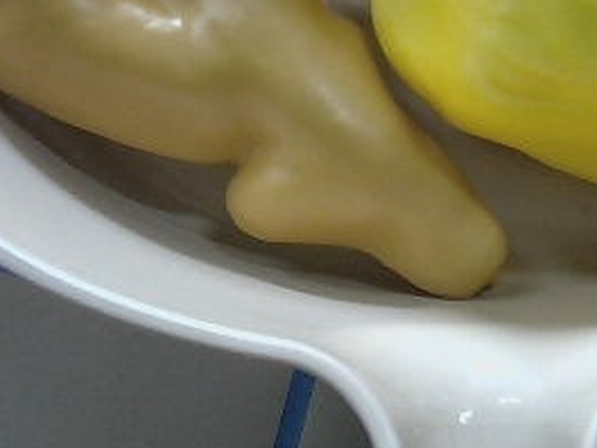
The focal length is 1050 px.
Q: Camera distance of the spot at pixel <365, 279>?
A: 0.183 m.
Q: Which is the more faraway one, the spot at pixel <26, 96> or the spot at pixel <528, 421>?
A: The spot at pixel <26, 96>.
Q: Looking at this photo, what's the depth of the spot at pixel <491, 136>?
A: 0.168 m.
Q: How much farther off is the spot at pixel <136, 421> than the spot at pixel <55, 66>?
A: 0.241 m.
